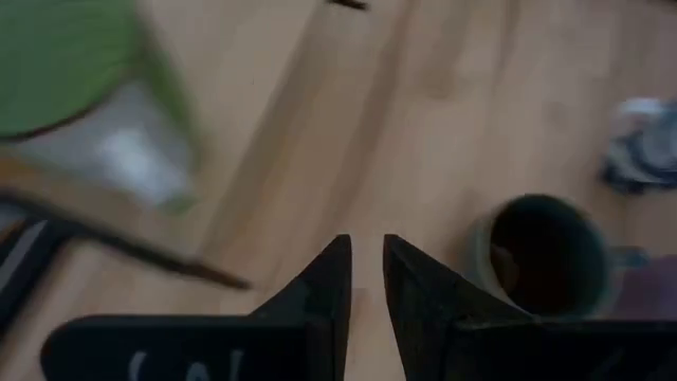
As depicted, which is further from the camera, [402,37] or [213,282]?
[402,37]

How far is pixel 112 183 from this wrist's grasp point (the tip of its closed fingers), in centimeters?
12.3

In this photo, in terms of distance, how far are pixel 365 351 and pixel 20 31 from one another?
33.4 centimetres

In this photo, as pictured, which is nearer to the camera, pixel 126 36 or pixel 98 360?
pixel 98 360

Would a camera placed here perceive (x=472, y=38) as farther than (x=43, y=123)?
Yes

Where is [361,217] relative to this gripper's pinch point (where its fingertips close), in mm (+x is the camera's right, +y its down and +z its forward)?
(12, 7, 265)

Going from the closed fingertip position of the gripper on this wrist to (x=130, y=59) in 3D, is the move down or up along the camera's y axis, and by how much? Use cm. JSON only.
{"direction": "up", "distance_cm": 7.3}

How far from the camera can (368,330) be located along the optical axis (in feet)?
1.112

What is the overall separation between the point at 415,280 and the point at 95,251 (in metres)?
0.396

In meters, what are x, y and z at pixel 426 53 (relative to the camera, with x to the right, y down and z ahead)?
(0.111, -0.181, 0.441)

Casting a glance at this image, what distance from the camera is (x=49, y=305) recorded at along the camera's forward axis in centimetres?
34.0

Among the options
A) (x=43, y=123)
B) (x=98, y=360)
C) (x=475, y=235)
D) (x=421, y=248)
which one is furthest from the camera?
(x=421, y=248)

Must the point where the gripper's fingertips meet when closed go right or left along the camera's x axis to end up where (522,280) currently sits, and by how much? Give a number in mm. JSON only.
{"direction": "right", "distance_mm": 169}

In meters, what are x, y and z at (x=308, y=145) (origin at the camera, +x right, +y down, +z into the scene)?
(-0.038, -0.056, 0.400)

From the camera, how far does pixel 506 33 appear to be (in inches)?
17.84

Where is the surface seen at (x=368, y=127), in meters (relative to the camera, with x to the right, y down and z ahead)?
(0.033, -0.078, 0.407)

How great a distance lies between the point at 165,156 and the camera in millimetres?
161

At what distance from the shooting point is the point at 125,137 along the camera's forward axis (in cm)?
13.9

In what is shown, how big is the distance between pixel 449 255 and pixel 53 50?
0.346 m

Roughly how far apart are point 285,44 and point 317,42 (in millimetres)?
198

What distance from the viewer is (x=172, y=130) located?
173 mm

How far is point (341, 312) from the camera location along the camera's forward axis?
0.232 feet

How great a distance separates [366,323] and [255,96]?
0.776 feet

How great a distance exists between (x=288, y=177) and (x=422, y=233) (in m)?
0.161

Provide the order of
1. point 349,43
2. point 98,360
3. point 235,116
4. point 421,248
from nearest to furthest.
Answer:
point 98,360, point 235,116, point 421,248, point 349,43

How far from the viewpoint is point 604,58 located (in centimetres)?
44.3

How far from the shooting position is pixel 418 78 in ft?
1.409
